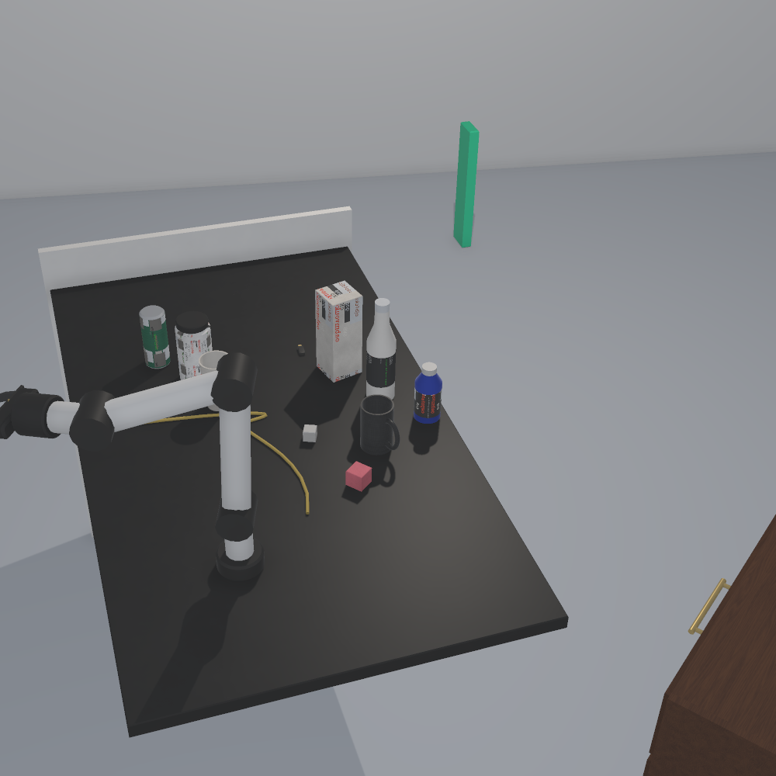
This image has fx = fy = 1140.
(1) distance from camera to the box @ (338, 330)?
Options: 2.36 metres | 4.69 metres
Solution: 2.36 metres
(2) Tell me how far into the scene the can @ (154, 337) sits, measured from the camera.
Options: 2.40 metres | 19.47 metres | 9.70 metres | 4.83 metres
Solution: 2.40 metres
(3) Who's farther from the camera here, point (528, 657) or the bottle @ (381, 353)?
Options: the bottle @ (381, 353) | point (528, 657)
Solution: point (528, 657)
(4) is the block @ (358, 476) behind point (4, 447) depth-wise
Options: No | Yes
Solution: No
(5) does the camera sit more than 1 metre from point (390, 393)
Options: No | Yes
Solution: Yes
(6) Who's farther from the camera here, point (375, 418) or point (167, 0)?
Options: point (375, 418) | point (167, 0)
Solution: point (167, 0)
